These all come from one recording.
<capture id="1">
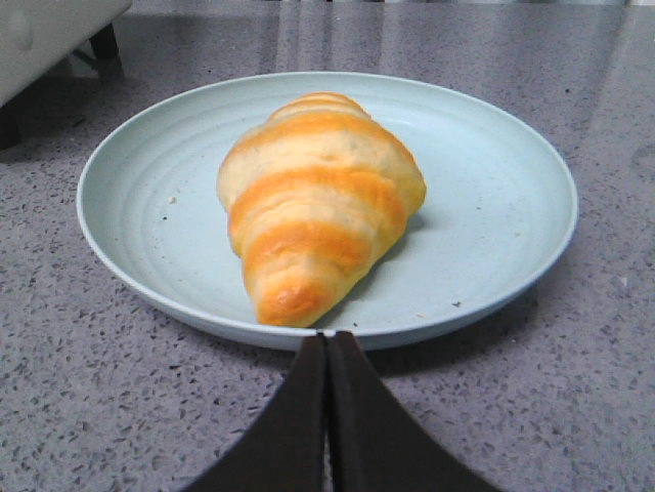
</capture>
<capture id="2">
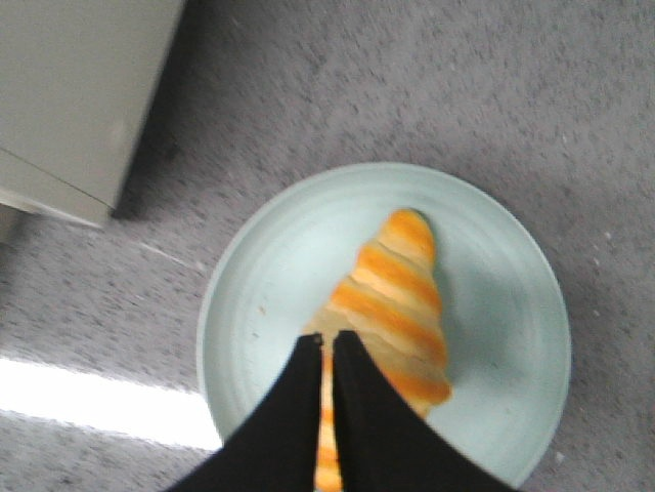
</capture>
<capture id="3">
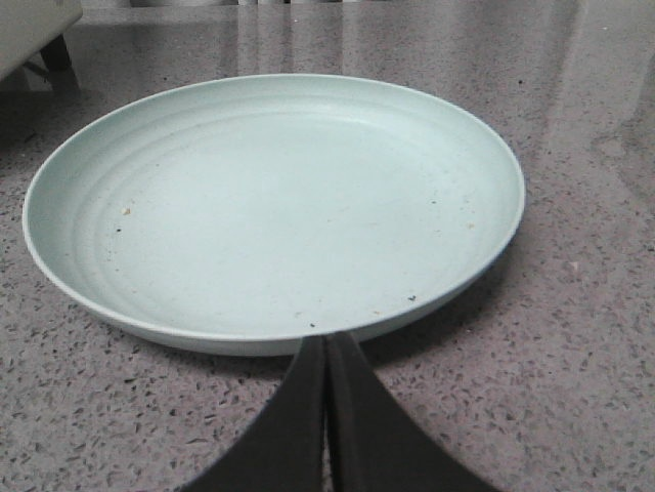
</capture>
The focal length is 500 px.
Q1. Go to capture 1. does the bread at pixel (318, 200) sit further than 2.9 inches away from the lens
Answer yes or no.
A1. Yes

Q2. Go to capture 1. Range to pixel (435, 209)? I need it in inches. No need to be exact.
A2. About 9 inches.

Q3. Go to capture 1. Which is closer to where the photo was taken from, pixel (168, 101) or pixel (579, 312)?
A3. pixel (579, 312)

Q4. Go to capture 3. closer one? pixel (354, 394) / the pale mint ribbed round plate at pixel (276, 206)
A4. Pixel (354, 394), by the look of it.

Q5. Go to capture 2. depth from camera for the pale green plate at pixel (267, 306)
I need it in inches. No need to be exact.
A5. Its depth is about 12 inches.

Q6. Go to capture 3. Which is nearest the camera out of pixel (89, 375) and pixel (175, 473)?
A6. Pixel (175, 473) is closer to the camera.

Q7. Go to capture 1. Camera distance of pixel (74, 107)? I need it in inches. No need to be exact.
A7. The depth is 13 inches.

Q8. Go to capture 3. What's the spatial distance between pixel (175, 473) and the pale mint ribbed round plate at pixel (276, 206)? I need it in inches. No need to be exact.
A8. Close to 5 inches.

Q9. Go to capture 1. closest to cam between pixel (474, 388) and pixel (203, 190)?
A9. Pixel (474, 388) is closer to the camera.

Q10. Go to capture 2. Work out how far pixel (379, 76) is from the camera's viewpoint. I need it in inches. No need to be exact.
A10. Roughly 13 inches from the viewpoint.

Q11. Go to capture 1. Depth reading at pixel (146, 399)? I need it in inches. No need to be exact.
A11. The camera is 6 inches from pixel (146, 399).

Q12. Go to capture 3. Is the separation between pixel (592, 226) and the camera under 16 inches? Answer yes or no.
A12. Yes

